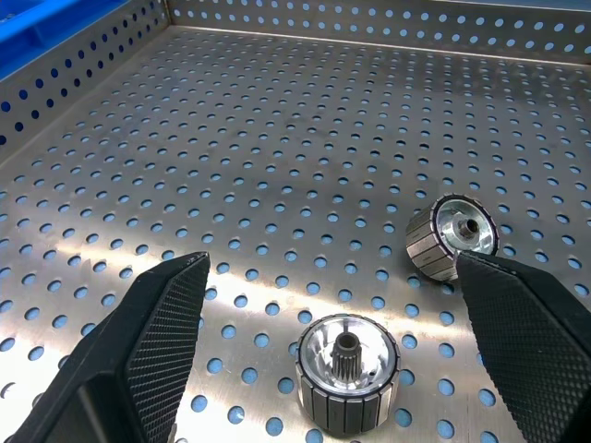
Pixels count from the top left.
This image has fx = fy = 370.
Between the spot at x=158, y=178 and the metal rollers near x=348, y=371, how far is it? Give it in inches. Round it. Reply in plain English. A string stretched from the metal rollers near x=348, y=371 to the spot at x=158, y=178 would measure 7 inches.
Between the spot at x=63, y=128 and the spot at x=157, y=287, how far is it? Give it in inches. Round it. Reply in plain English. A string stretched from the spot at x=157, y=287 to the spot at x=63, y=128 would measure 10 inches.
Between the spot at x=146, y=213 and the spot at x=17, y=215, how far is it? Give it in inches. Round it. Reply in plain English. A string stretched from the spot at x=17, y=215 to the spot at x=146, y=213 would measure 3 inches.
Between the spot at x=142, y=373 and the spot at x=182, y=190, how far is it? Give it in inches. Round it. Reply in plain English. A string stretched from the spot at x=182, y=190 to the spot at x=142, y=373 would measure 7 inches.
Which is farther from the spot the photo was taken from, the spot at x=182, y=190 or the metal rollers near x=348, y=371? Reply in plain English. Between the spot at x=182, y=190 and the metal rollers near x=348, y=371, the greater distance from the camera belongs to the spot at x=182, y=190.
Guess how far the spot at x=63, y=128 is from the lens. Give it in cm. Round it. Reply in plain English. The distance from the camera to the spot at x=63, y=128 is 28 centimetres.
